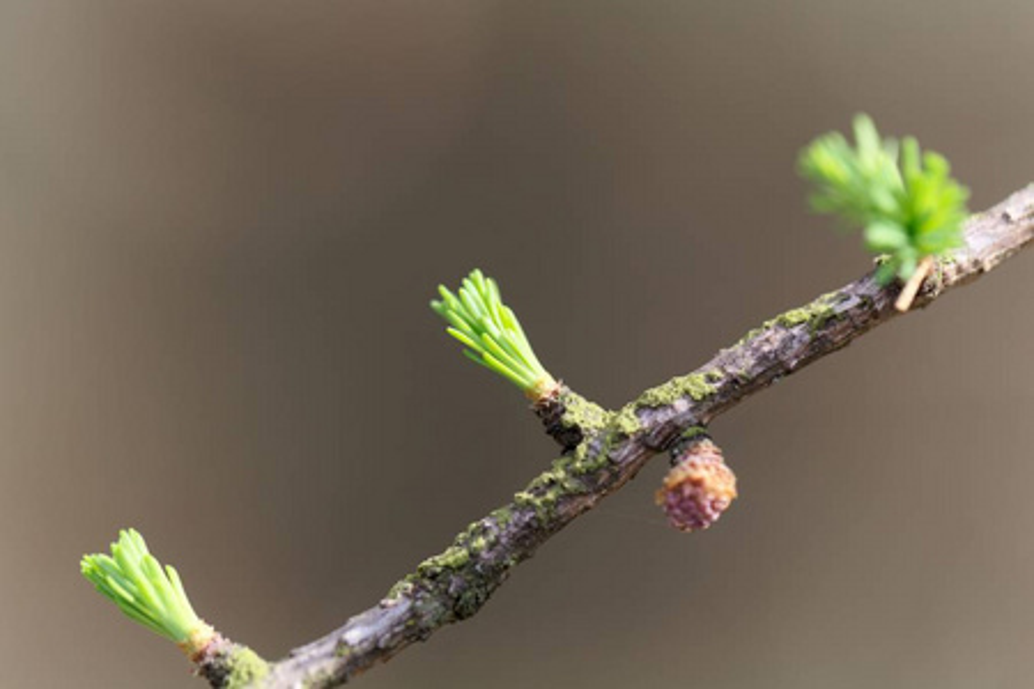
Input: How long is the green pine-like needle near column 888, row 196?
Output: 0.016 m
Input: Find the distance between the small brown cone and the camera.
Output: 0.145 m
Input: Please tell me the depth of the green pine-like needle near column 888, row 196 as seen from the camera.
Output: 0.132 m
